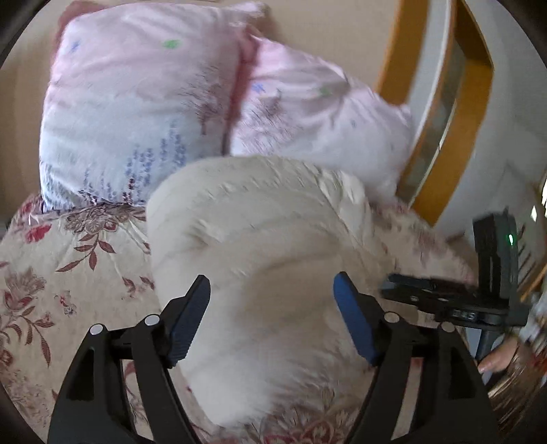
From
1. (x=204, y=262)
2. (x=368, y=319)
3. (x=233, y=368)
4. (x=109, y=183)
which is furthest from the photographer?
(x=109, y=183)

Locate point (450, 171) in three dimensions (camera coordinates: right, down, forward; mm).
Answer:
(1449, -408, 1224)

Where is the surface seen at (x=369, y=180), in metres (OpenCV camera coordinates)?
(0.251, -0.107, 0.498)

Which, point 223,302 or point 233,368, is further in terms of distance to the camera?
point 223,302

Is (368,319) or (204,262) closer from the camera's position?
(368,319)

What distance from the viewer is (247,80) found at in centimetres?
32.7

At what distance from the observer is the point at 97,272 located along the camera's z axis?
8.02 inches

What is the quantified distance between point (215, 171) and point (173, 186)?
0.052 metres

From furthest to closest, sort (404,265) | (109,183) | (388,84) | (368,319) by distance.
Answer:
(388,84) > (404,265) > (109,183) > (368,319)

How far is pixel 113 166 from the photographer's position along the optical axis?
260 mm

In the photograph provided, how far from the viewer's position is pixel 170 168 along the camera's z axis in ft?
1.025

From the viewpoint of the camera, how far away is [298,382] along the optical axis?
0.108 metres

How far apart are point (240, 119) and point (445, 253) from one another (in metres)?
0.681

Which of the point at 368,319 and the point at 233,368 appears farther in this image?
the point at 233,368

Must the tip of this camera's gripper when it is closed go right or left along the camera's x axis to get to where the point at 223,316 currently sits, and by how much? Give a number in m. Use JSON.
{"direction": "left", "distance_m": 0.035}

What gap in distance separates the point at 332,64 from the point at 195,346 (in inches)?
20.67

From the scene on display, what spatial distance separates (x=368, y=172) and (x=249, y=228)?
1.314ft

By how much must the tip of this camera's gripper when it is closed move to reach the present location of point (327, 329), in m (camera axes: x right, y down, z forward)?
(0.042, 0.047, 0.011)

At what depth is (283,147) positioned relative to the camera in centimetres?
37.7

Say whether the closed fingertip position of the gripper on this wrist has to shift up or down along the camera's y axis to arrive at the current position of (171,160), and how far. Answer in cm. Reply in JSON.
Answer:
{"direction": "up", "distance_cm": 13.5}

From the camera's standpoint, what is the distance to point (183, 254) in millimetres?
173

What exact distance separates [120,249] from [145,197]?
0.338ft

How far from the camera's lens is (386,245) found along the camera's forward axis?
0.424 metres

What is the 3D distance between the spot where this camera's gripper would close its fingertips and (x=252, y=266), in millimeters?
43

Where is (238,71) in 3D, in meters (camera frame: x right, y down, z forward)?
(-0.062, -0.274, 0.310)

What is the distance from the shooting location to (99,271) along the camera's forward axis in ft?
0.681

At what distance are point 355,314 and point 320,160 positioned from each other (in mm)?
375
